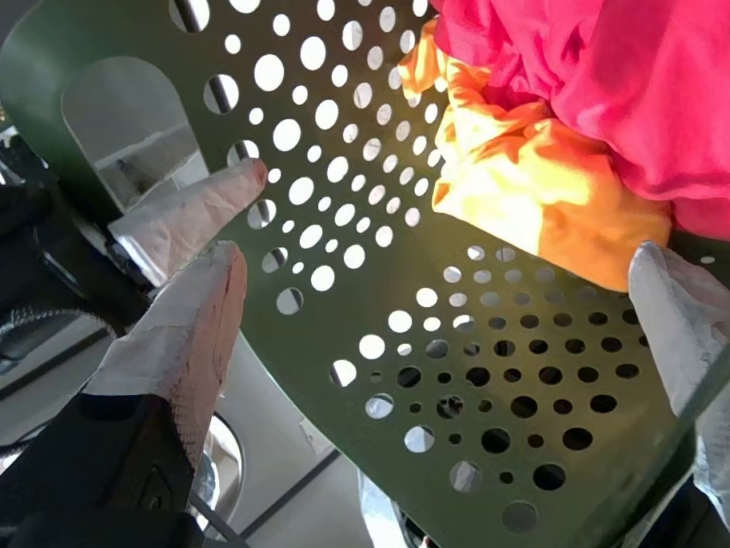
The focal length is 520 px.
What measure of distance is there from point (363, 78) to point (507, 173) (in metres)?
0.105

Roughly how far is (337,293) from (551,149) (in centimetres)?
16.4

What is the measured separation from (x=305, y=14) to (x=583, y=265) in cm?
21.4

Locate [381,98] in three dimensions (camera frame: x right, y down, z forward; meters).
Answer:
(0.011, -0.112, 0.328)

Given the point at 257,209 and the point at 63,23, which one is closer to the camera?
the point at 63,23

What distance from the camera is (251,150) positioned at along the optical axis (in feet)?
0.947

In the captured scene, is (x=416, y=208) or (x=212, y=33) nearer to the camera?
(x=212, y=33)

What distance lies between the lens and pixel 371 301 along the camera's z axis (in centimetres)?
35.9

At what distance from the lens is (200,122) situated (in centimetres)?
26.5

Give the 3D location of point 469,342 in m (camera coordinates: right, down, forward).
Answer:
(0.070, 0.046, 0.337)

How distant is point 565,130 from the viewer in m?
0.276

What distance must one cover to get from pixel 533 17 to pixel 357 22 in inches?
4.18

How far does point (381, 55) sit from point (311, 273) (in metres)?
0.144

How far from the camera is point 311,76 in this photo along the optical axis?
296 millimetres

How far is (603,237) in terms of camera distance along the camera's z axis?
0.964 feet

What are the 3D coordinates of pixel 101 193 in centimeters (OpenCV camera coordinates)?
(-13.0, -4.0, 26.0)

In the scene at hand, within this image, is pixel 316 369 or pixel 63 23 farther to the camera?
pixel 316 369

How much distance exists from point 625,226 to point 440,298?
13.1 centimetres

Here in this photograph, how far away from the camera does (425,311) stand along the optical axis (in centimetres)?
35.9

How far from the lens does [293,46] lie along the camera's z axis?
0.927ft

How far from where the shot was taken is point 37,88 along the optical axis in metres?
0.230
